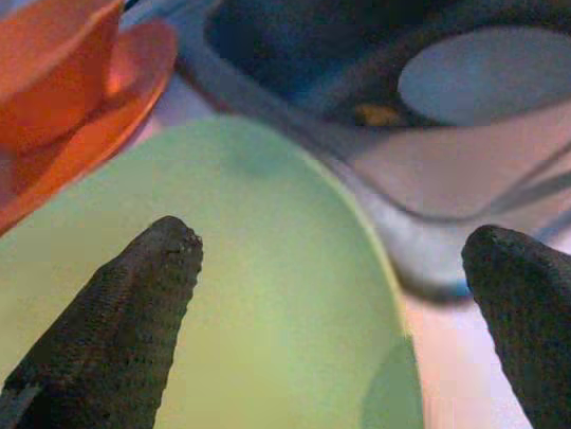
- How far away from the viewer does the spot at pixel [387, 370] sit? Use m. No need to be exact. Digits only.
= 0.11
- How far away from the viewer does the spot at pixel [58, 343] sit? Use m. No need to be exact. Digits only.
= 0.06
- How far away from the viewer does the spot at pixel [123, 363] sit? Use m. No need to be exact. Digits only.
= 0.07
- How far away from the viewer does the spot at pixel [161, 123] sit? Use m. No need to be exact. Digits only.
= 0.28
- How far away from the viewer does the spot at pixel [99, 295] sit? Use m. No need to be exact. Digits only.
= 0.07
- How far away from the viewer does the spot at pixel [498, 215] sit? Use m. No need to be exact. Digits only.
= 0.15
